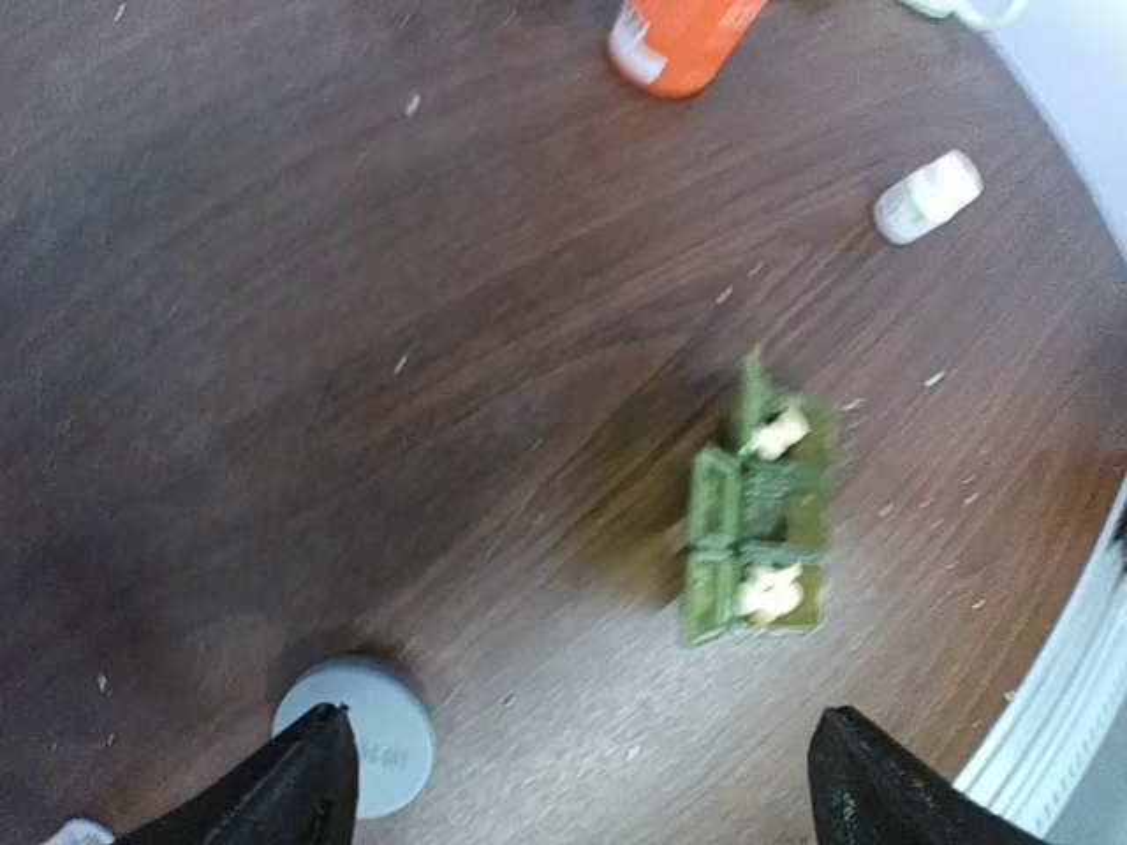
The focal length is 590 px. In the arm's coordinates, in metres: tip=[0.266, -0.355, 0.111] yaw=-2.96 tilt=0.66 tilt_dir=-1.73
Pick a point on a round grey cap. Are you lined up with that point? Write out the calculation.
Round grey cap: pixel (390, 720)
Spot straight below the gripper: (508, 652)
Error right in the image ~ -0.039 m
Error up in the image ~ -0.020 m
Image right, in the arm's axes = (cos(yaw), sin(yaw)) = (cos(-2.96), sin(-2.96)) = (-0.984, -0.181)
Image up, in the arm's axes = (-sin(yaw), cos(yaw)) = (0.181, -0.984)
Move = error right * image right + error up * image up = -0.039 * (-0.984, -0.181) + (-0.020) * (0.181, -0.984) = (0.035, 0.027) m
Target = tip + move = (0.266, -0.355) + (0.035, 0.027) = (0.301, -0.328) m
Distance to move = sqrt(0.035**2 + 0.027**2) = 0.044 m
Lined up (within 0.02 m)? 0.044 >= 0.02, so no
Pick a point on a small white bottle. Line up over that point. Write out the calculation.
Small white bottle: pixel (944, 185)
Spot straight below the gripper: (508, 652)
Error right in the image ~ 0.187 m
Error up in the image ~ 0.195 m
Image right, in the arm's axes = (cos(yaw), sin(yaw)) = (cos(-2.96), sin(-2.96)) = (-0.984, -0.181)
Image up, in the arm's axes = (-sin(yaw), cos(yaw)) = (0.181, -0.984)
Move = error right * image right + error up * image up = 0.187 * (-0.984, -0.181) + 0.195 * (0.181, -0.984) = (-0.149, -0.226) m
Target = tip + move = (0.266, -0.355) + (-0.149, -0.226) = (0.117, -0.581) m
Distance to move = sqrt((-0.149)**2 + (-0.226)**2) = 0.271 m
Already lined up (within 0.02 m)? 0.271 >= 0.02, so no
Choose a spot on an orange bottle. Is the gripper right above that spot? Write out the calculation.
Orange bottle: pixel (666, 44)
Spot straight below the gripper: (508, 652)
Error right in the image ~ 0.052 m
Error up in the image ~ 0.239 m
Image right, in the arm's axes = (cos(yaw), sin(yaw)) = (cos(-2.96), sin(-2.96)) = (-0.984, -0.181)
Image up, in the arm's axes = (-sin(yaw), cos(yaw)) = (0.181, -0.984)
Move = error right * image right + error up * image up = 0.052 * (-0.984, -0.181) + 0.239 * (0.181, -0.984) = (-0.008, -0.245) m
Target = tip + move = (0.266, -0.355) + (-0.008, -0.245) = (0.258, -0.600) m
Distance to move = sqrt((-0.008)**2 + (-0.245)**2) = 0.245 m
Lined up (within 0.02 m)? 0.245 >= 0.02, so no
